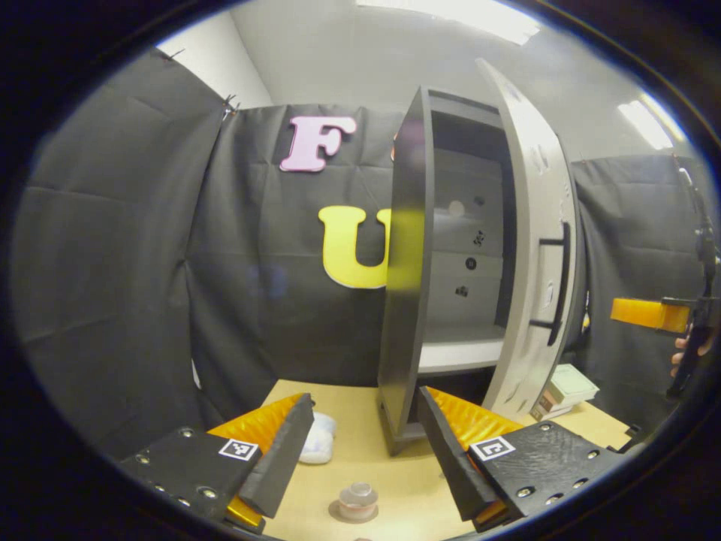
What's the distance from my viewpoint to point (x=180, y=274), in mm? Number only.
712
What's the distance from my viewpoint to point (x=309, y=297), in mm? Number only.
848
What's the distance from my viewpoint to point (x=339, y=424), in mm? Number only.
604
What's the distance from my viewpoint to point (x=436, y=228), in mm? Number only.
688
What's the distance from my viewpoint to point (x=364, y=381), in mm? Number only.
895
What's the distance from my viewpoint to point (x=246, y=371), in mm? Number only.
827
